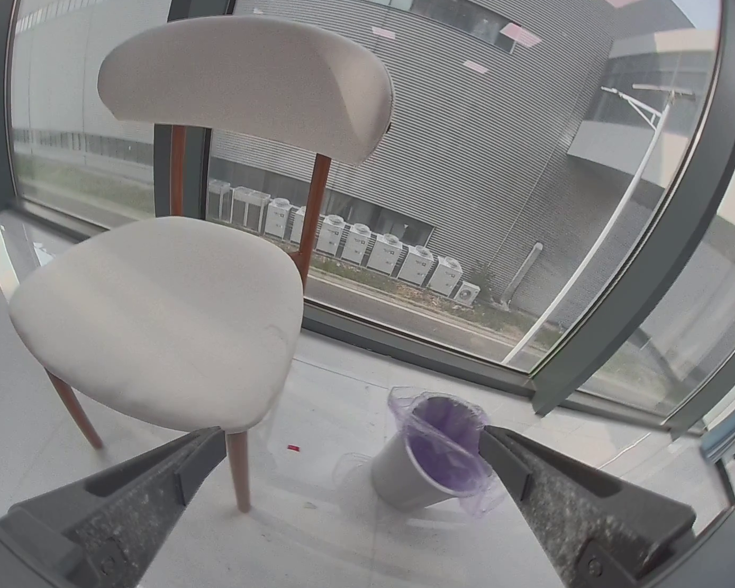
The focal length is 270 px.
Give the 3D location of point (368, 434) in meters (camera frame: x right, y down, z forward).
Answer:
(0.006, 0.367, 0.673)

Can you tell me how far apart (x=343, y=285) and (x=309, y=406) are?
38.5 centimetres

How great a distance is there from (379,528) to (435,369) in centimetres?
54.4

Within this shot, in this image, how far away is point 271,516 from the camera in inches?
17.27

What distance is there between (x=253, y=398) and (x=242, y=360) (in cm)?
4.2

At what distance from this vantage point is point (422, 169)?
67.1 centimetres

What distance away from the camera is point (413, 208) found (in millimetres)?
730

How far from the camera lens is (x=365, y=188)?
0.71m

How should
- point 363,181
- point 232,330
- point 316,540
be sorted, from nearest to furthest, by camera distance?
point 232,330
point 316,540
point 363,181

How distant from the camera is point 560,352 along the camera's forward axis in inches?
36.22

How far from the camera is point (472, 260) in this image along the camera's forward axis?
788 millimetres

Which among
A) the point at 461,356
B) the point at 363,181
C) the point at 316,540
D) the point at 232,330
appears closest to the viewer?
the point at 232,330

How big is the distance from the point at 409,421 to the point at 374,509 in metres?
0.26

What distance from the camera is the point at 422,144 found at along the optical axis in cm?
63.6

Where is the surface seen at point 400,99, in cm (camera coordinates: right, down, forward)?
(8.6, -46.5, 57.7)

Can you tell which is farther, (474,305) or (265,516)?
(474,305)

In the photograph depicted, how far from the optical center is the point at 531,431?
871 mm

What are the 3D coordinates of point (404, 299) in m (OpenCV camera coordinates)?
(0.119, 0.018, 0.886)

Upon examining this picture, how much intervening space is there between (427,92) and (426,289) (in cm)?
54.7

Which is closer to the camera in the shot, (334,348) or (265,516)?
(265,516)

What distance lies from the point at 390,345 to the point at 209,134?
2.742 ft

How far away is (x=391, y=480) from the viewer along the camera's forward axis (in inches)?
19.80

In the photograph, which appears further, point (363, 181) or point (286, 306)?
point (363, 181)
